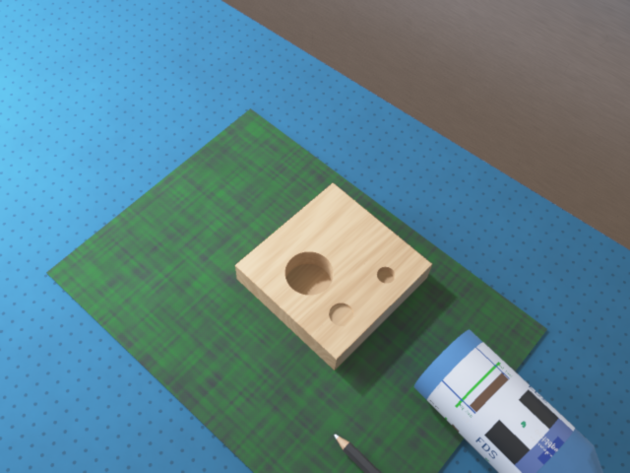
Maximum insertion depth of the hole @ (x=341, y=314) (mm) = 3
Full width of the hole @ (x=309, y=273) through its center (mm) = 44
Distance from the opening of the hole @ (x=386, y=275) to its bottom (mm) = 8
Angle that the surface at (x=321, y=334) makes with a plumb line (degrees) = 90
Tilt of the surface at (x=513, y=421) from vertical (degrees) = 73
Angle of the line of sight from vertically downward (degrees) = 30
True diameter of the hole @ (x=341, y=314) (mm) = 22
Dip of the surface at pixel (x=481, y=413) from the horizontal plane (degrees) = 39
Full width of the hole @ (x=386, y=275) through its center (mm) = 17
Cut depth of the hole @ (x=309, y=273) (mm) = 24
